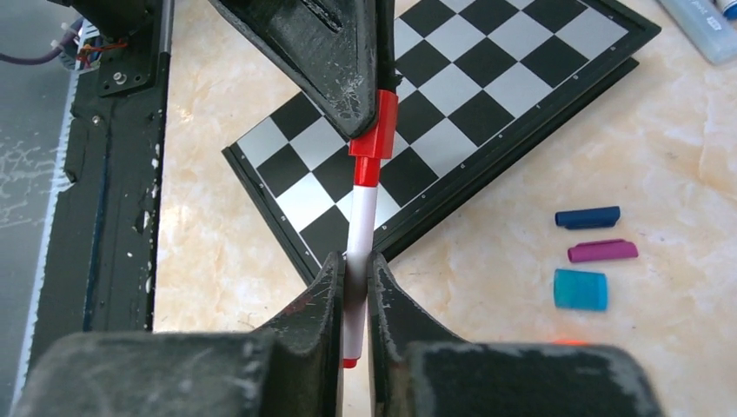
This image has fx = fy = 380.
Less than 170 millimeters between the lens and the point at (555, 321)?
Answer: No.
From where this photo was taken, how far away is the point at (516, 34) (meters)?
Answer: 0.294 meters.
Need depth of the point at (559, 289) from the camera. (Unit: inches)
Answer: 10.2 inches.
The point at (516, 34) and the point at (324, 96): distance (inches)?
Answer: 9.3 inches.
